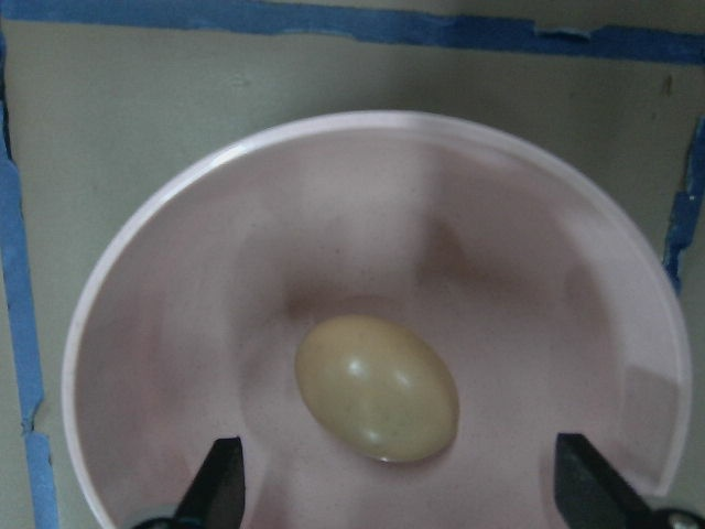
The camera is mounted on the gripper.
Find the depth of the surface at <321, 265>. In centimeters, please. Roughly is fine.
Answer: About 18 centimetres.
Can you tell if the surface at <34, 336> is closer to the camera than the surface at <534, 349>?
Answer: No.
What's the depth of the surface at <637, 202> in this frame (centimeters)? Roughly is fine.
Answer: About 18 centimetres.
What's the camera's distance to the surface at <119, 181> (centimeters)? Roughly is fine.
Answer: It's roughly 18 centimetres from the lens.
